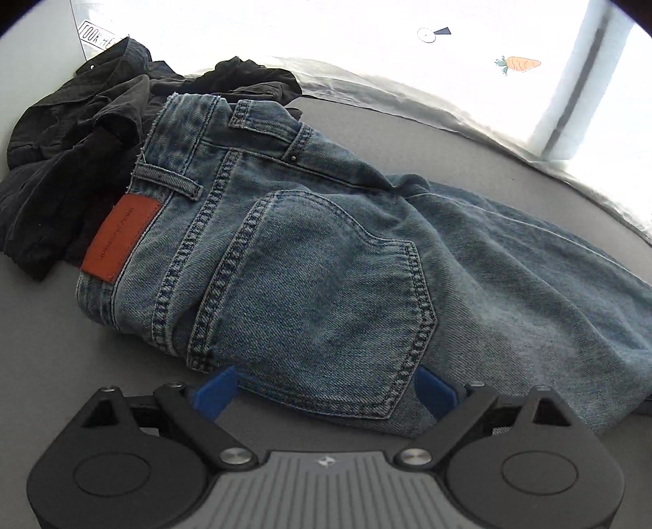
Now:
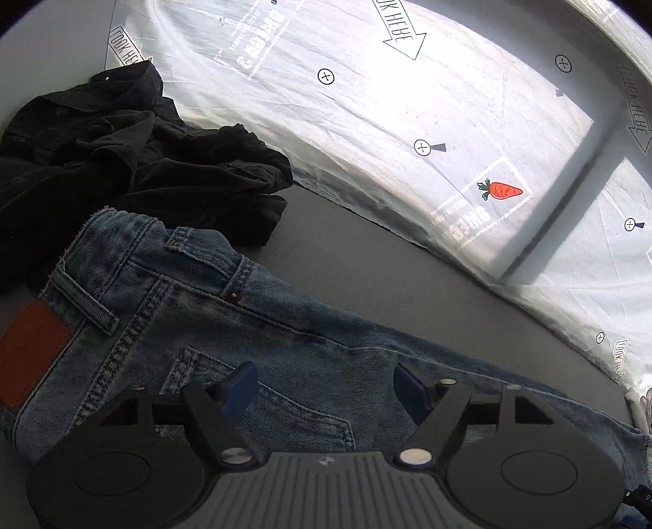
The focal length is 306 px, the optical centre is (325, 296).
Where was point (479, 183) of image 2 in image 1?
[495, 60]
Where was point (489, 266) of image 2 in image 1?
[527, 143]
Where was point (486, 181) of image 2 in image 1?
[501, 57]
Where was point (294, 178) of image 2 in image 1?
[306, 92]
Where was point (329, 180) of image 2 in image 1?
[342, 87]
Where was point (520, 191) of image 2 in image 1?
[539, 62]
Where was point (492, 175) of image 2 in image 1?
[506, 51]
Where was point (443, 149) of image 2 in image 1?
[448, 32]
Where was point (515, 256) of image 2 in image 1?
[551, 129]
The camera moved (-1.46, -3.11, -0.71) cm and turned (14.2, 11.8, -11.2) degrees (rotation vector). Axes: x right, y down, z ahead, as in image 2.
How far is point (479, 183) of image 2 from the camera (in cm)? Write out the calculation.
In image 1: (495, 60)
Lens distortion: too large to triangulate
Estimated depth ≈ 41.5 cm
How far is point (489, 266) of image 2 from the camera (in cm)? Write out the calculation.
In image 1: (527, 143)
Lens distortion: too large to triangulate
Estimated depth ≈ 48.1 cm
